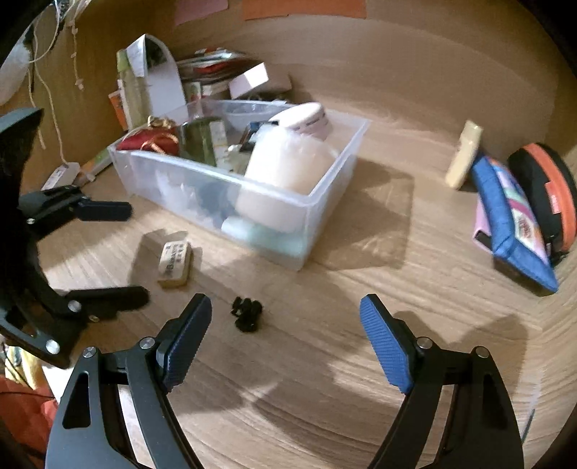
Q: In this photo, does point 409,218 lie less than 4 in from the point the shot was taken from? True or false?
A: false
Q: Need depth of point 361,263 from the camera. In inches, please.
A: 6.7
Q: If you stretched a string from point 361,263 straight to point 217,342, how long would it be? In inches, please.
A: 4.8
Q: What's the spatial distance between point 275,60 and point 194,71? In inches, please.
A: 5.4
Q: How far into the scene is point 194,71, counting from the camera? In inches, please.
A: 9.2
